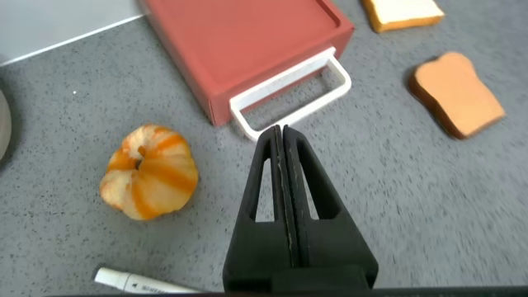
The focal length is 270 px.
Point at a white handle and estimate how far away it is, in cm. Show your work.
Position in the image: (323, 58)
Edge pixels: (279, 73), (302, 118)
Size in the image = sqrt((302 - 279)^2 + (118 - 73)^2) = 51 px
Real size ≈ 5.8 cm
Distance from the camera = focal length * real size / size in the image = 270 * 5.8 / 51 = 30.7 cm
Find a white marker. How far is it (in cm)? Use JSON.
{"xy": [134, 284], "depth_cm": 26.3}
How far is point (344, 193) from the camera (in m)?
0.32
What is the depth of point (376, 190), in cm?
32.8
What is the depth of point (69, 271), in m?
0.28
